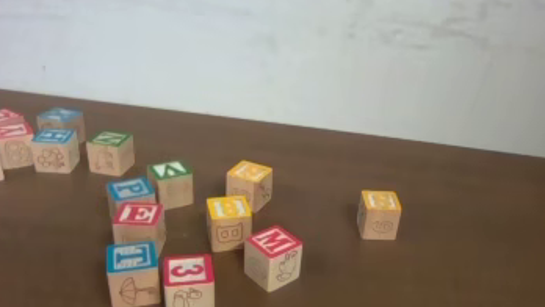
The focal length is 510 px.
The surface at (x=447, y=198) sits forty-nine centimetres from the camera.
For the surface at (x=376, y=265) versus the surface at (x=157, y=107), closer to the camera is the surface at (x=376, y=265).
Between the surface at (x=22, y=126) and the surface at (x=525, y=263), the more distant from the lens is the surface at (x=22, y=126).
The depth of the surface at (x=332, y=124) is sixty-two centimetres.
